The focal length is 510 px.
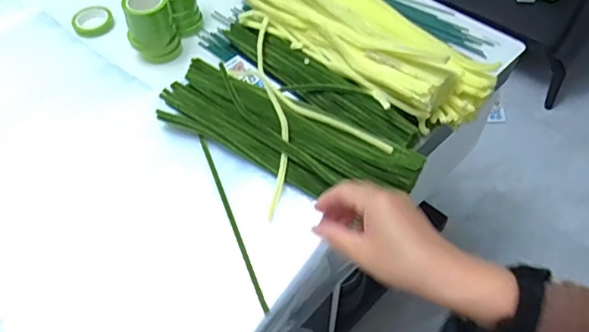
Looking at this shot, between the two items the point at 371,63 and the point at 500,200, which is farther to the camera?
the point at 500,200

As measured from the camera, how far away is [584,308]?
1.106ft

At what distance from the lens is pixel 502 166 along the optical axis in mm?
1253

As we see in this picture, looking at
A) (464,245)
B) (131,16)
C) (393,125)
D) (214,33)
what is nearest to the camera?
(393,125)

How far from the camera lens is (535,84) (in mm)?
1390

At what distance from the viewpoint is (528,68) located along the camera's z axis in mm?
1379

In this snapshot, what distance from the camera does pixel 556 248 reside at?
117.5 cm

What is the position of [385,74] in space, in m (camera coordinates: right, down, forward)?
(0.106, -0.107, 0.599)

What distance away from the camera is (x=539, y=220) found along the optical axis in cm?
122.4

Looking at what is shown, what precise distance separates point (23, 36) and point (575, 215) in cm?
122.2

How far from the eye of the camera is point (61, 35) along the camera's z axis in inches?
29.96

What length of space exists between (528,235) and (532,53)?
1.580ft

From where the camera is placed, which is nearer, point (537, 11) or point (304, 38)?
point (304, 38)

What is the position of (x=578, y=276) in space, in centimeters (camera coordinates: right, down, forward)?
(64.3, 25.2, 116.4)

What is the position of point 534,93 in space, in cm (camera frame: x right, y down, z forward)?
(65.2, -19.5, 139.9)

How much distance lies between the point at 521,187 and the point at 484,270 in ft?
3.22

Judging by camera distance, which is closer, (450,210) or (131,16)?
(131,16)

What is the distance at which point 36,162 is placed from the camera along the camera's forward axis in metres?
0.65

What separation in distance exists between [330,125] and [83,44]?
0.42 metres

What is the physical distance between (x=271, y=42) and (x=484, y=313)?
45.4 centimetres

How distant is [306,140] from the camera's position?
57.5cm

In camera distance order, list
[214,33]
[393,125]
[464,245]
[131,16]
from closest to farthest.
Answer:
[393,125], [131,16], [214,33], [464,245]

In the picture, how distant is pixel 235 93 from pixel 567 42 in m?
1.05
